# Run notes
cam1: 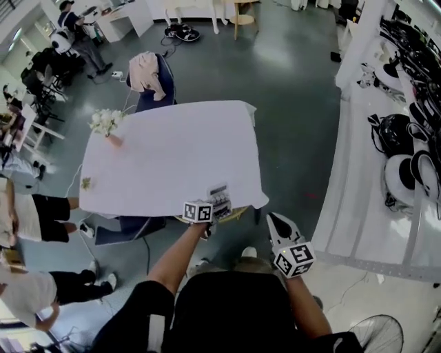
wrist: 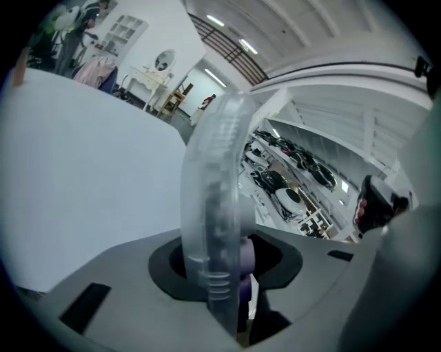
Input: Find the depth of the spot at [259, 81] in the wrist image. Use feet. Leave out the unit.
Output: 10.8
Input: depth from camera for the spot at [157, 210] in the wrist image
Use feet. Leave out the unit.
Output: 0.6
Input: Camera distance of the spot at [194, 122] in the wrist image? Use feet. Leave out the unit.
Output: 12.5
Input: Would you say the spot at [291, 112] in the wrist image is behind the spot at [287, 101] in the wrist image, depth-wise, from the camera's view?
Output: yes
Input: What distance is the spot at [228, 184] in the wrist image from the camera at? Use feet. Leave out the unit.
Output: 0.3
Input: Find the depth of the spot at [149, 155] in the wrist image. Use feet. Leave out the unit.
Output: 0.9
